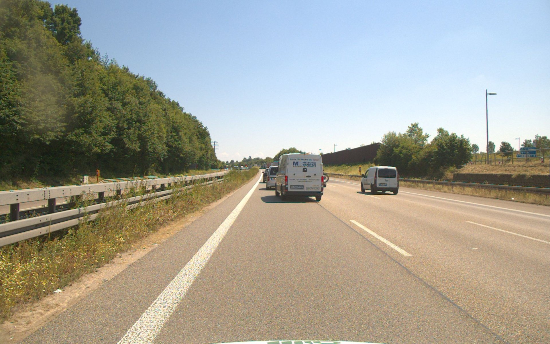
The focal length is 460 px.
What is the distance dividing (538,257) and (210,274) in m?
6.00

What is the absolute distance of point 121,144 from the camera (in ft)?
245

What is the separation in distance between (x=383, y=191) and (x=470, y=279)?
24030mm

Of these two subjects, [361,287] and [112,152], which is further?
[112,152]

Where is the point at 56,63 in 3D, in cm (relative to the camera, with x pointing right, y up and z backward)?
(-2559, 1155, -5315)

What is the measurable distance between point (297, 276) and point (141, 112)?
250 feet

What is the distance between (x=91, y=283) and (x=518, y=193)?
27.2 m

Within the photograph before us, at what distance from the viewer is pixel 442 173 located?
45.9 m

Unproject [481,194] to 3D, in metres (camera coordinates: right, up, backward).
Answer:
(12.60, -1.48, -28.78)

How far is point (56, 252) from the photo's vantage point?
7164 millimetres

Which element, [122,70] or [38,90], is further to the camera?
[122,70]

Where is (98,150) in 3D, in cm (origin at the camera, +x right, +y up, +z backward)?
(-2390, 243, -6111)

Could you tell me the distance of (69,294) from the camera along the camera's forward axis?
5944mm

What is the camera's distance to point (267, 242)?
9943 millimetres

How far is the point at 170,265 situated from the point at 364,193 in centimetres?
2432

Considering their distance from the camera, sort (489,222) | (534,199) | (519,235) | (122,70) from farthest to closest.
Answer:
(122,70)
(534,199)
(489,222)
(519,235)

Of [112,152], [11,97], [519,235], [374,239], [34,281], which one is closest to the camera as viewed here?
[34,281]

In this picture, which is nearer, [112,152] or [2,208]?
[2,208]

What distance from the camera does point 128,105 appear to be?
252 ft

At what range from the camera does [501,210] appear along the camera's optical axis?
18.6 metres

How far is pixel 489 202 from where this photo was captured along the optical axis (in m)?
23.5

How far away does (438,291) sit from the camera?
19.6ft

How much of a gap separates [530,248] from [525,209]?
35.6ft
